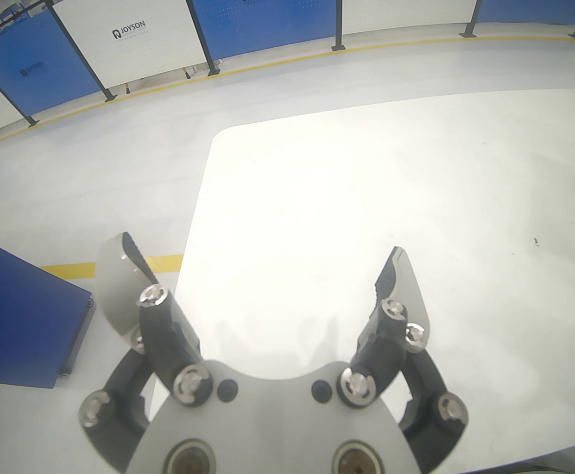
how far away is the spot at pixel (66, 173) from the camera in this shot
That's 76.2 inches.
For the spot at pixel (504, 77) and the spot at pixel (344, 219), which is farther from the camera?
My answer is the spot at pixel (504, 77).
camera to the spot at pixel (150, 322) distance pls
2.8 inches, roughly.
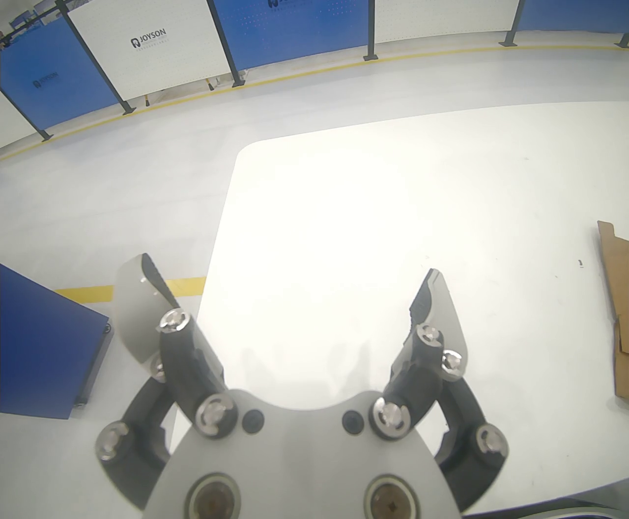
how far away is the spot at pixel (68, 405) from the camera in this shot
That's 35.0 inches.
For the spot at pixel (487, 206) and the spot at pixel (450, 289), which is farther from the camera?
My answer is the spot at pixel (487, 206).
camera to the spot at pixel (63, 90) distance pls
108.0 inches, roughly.
